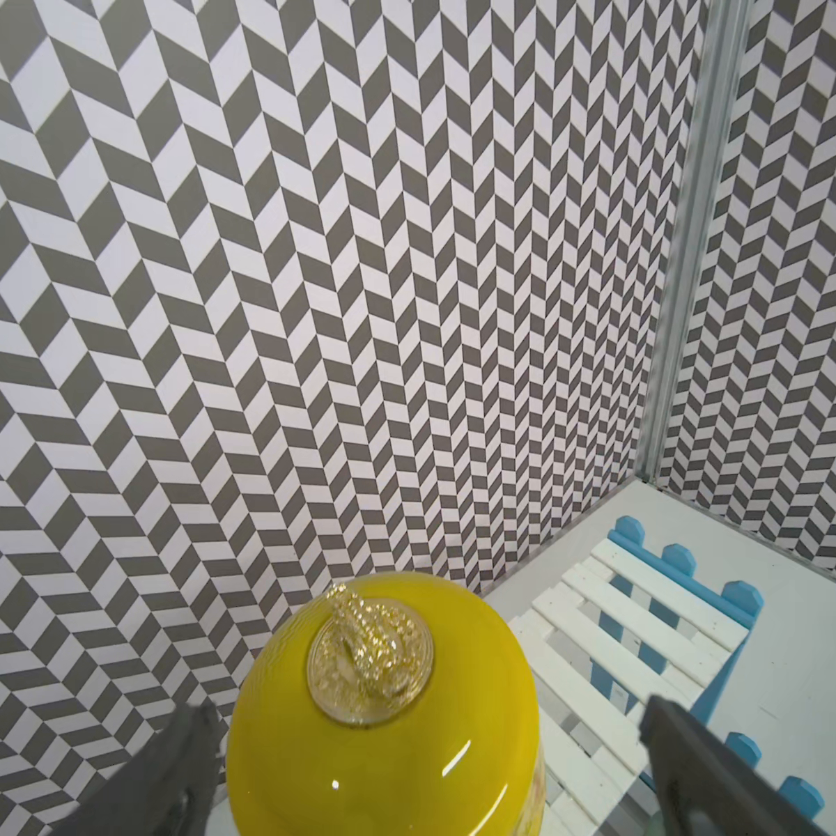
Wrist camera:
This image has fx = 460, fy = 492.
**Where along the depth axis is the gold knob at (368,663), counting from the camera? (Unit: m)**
0.165

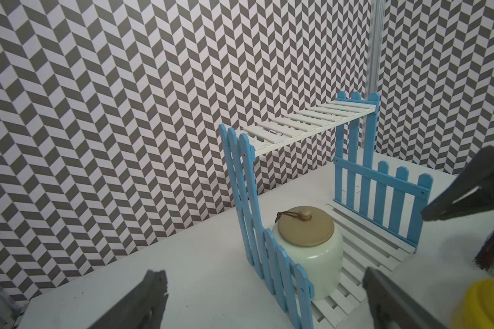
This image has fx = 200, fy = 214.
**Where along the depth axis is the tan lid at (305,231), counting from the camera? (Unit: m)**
0.351

